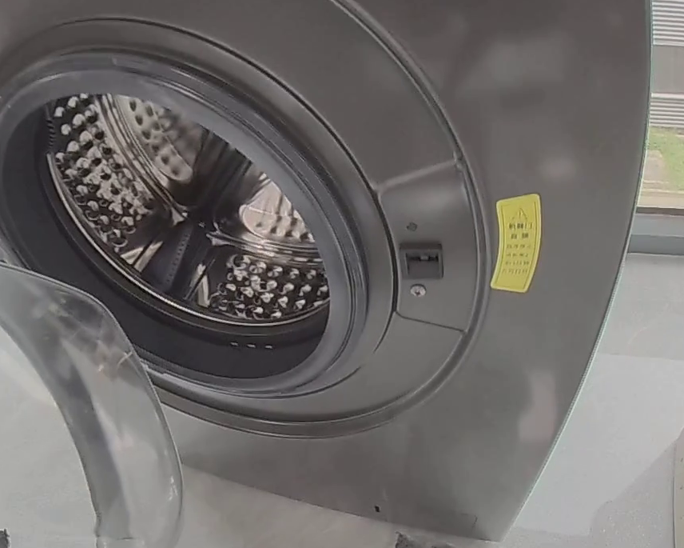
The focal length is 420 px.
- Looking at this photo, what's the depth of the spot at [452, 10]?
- 0.136 m or so.
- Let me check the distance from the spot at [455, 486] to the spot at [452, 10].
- roughly 0.376 m
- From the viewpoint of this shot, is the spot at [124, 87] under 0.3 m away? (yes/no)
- yes
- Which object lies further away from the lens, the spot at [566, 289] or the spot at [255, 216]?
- The farther one is the spot at [255, 216].
